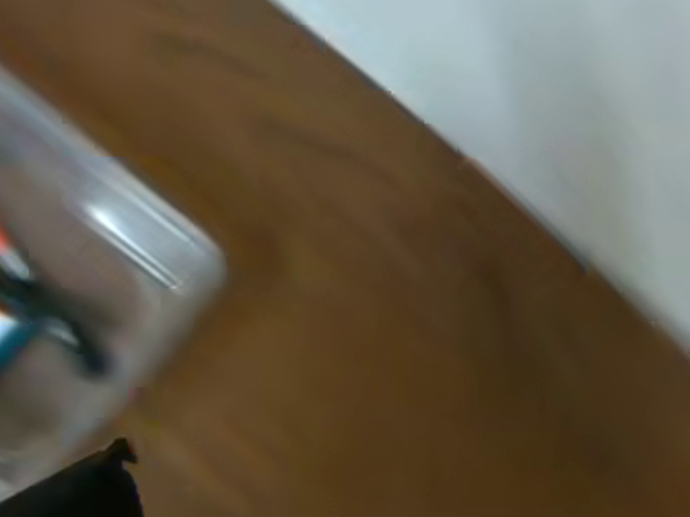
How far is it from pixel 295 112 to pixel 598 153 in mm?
250

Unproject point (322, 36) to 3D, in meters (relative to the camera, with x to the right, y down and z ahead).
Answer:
(-0.017, -0.192, 0.587)

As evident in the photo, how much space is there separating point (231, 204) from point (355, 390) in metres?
0.170

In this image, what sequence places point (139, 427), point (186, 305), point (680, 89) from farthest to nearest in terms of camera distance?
point (186, 305), point (139, 427), point (680, 89)

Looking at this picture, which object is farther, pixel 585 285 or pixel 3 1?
pixel 585 285

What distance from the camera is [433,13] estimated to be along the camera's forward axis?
0.491m

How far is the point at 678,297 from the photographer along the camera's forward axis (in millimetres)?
583

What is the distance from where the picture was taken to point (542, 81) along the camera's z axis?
1.571 feet

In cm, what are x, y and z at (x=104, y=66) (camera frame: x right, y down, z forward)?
(-17.8, -14.5, 53.8)

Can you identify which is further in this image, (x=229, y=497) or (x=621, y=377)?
(x=621, y=377)

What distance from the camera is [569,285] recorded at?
0.591 m

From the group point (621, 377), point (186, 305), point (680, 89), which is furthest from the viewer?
point (621, 377)

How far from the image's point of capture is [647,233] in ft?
1.773

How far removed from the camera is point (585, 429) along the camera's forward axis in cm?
55.1

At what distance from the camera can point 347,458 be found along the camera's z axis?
0.494 m

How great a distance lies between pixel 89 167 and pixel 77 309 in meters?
0.105

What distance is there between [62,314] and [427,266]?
26.9 cm

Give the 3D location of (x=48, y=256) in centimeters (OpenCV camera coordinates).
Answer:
(-19.6, -0.1, 48.5)

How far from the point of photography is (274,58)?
581 millimetres

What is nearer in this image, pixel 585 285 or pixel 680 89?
pixel 680 89

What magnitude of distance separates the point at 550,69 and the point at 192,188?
0.280 m

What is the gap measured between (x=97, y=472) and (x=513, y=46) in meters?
0.446

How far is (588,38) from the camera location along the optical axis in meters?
0.425
